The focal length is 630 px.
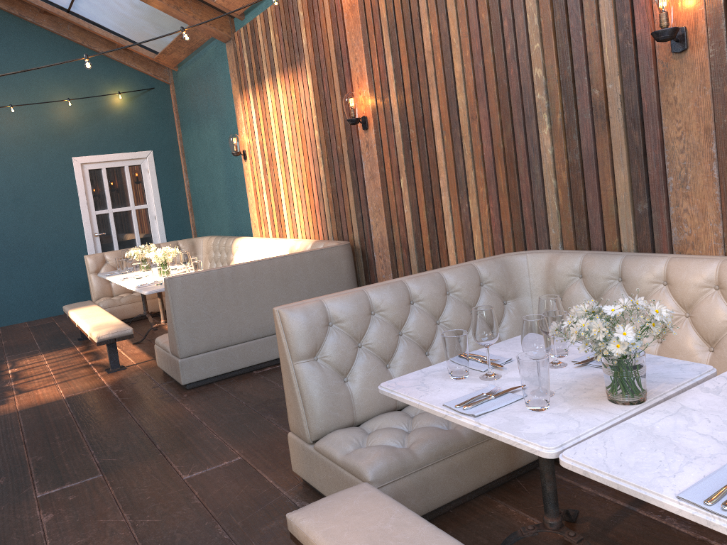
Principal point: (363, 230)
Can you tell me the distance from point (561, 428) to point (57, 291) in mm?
8761

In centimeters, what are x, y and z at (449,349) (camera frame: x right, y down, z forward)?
(30, 41, 216)

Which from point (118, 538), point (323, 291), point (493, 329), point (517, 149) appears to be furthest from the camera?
point (323, 291)

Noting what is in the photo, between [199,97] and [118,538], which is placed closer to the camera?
[118,538]

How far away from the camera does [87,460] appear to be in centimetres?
359

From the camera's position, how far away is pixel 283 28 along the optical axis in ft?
20.3

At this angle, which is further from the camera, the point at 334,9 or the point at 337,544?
the point at 334,9

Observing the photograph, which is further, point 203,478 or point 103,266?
point 103,266

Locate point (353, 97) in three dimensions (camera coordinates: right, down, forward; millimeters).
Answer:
(-78, -1076, 5094)

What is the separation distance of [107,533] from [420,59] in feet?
11.2

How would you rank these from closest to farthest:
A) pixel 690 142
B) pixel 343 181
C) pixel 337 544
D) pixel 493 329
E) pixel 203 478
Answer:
pixel 337 544 → pixel 493 329 → pixel 690 142 → pixel 203 478 → pixel 343 181

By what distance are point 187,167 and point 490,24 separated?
6.92 m

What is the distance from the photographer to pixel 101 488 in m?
3.21

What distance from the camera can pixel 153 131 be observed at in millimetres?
9638

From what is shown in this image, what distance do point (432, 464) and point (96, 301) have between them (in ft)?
21.0

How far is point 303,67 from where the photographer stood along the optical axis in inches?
235

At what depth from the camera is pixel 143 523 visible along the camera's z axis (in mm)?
2808

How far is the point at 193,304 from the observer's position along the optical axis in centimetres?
468

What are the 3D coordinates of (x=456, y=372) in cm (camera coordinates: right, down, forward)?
(32, 49, 216)

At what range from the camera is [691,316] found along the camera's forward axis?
2779 mm

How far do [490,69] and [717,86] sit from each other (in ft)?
4.67

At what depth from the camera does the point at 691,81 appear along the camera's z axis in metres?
2.87

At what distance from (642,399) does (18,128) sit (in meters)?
9.07
